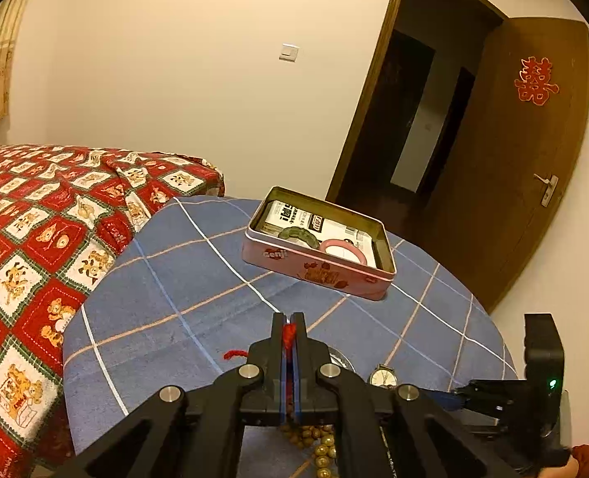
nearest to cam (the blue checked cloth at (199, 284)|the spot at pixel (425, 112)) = blue checked cloth at (199, 284)
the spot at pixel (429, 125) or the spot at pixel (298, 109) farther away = spot at pixel (429, 125)
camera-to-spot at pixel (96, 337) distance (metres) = 0.16
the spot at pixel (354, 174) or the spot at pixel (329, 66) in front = spot at pixel (329, 66)
